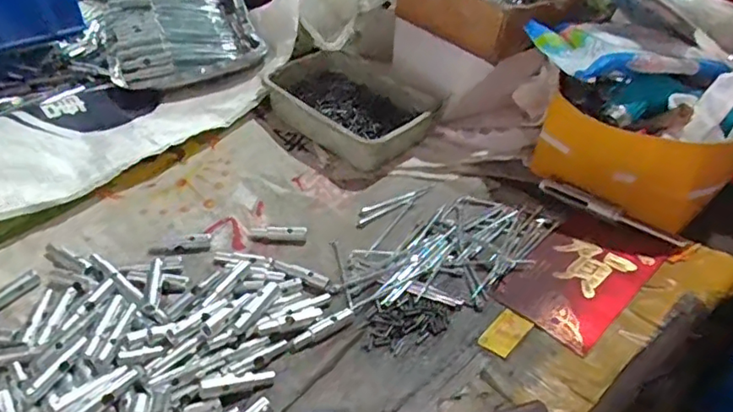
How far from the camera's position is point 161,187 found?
22.03 inches

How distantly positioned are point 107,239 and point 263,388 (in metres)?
0.212

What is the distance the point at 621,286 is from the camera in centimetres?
48.5

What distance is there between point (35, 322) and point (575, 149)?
19.17 inches

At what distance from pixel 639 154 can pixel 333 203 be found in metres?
0.282

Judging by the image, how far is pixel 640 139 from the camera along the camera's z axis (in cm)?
50.0

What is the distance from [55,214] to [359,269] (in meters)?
0.275

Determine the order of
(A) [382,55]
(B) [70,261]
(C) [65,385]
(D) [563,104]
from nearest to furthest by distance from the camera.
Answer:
1. (C) [65,385]
2. (B) [70,261]
3. (D) [563,104]
4. (A) [382,55]

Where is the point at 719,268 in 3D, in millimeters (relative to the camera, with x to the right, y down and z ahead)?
(320, 56, 521)

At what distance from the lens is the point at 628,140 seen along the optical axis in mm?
508

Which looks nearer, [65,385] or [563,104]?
[65,385]

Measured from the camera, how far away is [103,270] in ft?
1.542

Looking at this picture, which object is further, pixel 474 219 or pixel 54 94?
pixel 54 94

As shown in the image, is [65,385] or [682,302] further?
[682,302]

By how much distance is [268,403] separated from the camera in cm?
38.5

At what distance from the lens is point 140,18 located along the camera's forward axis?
2.351 ft

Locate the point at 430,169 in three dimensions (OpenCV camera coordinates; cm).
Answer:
(6.7, -3.9, 60.8)

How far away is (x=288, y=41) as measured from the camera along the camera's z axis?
2.249 ft

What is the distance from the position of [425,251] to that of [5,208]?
0.351 meters

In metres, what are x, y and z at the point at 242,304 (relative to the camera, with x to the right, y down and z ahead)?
(-0.093, 0.074, 0.432)

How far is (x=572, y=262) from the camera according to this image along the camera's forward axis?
1.655ft

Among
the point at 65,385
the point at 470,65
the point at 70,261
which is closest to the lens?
the point at 65,385

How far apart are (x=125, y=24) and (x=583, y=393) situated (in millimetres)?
654
